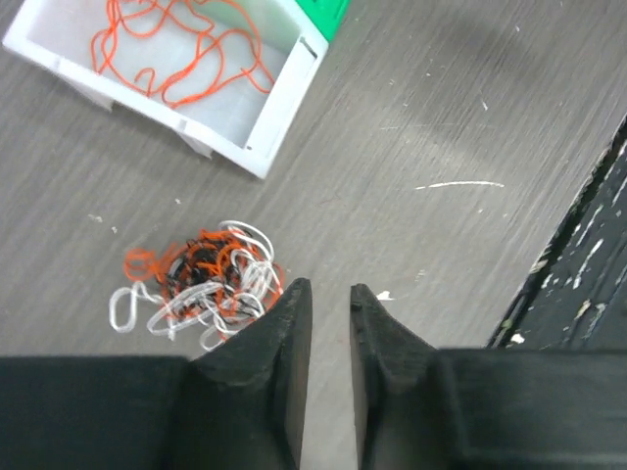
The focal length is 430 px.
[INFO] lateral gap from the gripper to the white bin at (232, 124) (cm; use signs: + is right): -8.3
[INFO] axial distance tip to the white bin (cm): 21.7
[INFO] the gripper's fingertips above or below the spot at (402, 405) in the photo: above
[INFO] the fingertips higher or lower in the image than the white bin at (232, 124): lower
